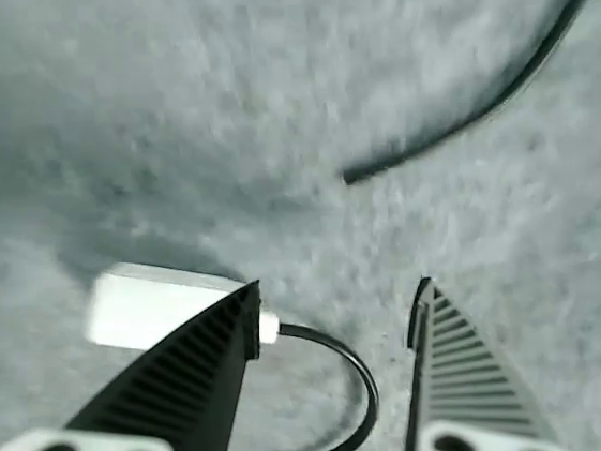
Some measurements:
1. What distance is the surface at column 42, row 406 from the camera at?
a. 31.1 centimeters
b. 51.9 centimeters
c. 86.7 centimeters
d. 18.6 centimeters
d. 18.6 centimeters
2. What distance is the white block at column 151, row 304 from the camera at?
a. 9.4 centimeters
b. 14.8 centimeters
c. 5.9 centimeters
b. 14.8 centimeters
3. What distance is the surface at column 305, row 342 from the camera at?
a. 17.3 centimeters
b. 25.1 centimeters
a. 17.3 centimeters
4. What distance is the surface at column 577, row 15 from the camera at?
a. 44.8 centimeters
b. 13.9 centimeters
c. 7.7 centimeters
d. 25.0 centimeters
b. 13.9 centimeters
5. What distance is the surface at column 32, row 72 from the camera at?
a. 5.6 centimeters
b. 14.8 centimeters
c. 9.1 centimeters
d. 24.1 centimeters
b. 14.8 centimeters
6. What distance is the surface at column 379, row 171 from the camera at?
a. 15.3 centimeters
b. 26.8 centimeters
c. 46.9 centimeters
a. 15.3 centimeters
